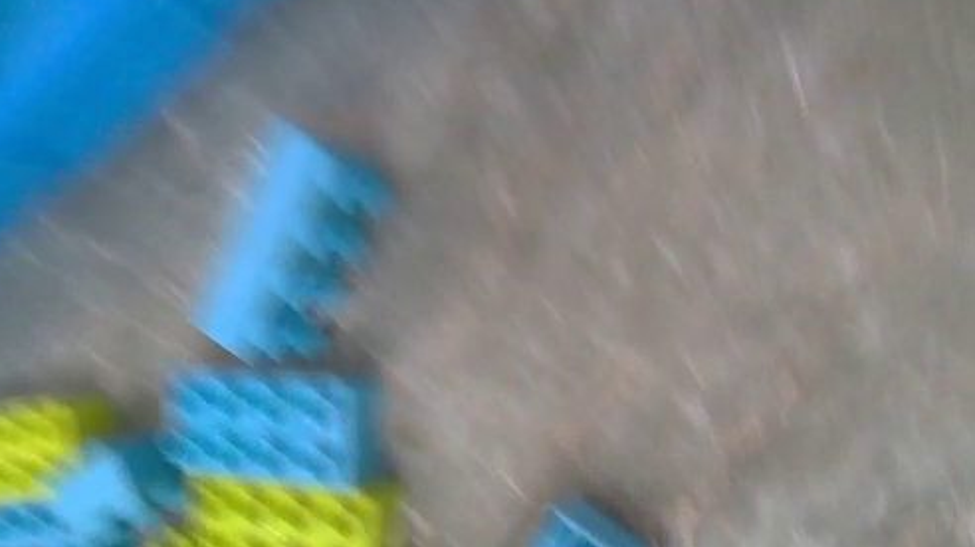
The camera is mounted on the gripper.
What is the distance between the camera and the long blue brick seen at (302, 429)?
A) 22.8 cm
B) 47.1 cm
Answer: A) 22.8 cm
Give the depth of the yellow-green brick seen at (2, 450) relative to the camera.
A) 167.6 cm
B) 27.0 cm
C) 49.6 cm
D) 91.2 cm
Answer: B) 27.0 cm
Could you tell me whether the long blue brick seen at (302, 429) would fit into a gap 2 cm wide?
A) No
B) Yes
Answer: A) No
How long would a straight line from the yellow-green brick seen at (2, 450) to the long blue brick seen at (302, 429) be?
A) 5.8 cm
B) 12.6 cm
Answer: B) 12.6 cm
